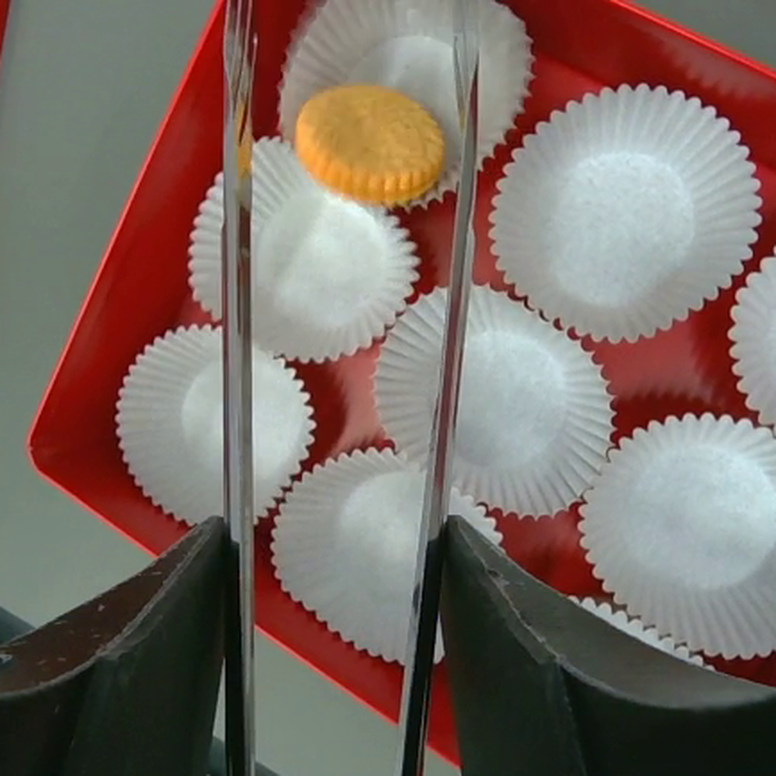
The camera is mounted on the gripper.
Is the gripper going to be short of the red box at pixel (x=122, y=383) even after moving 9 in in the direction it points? no
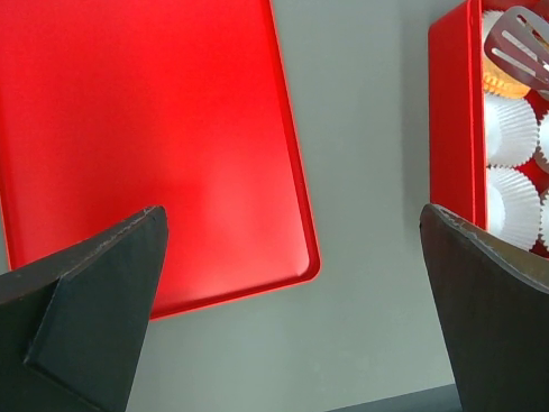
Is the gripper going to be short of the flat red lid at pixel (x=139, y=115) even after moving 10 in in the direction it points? no
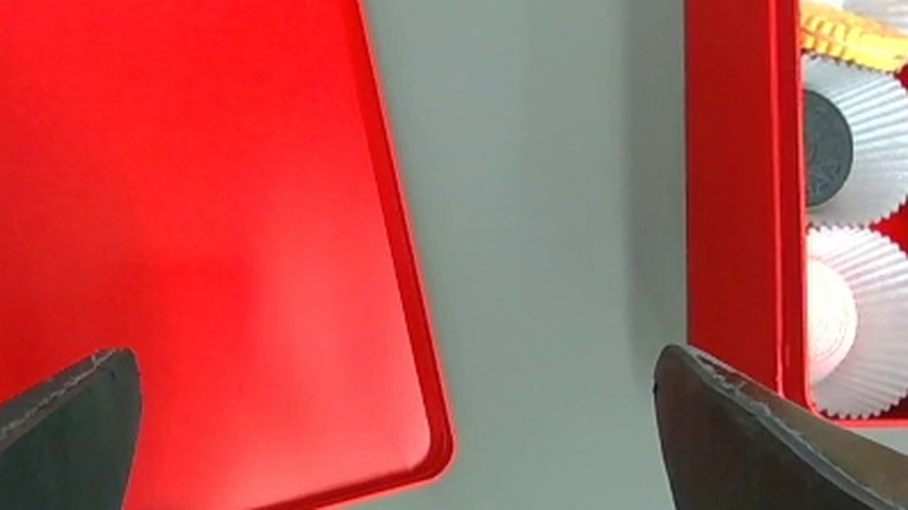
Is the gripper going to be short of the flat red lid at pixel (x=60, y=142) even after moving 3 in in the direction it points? yes
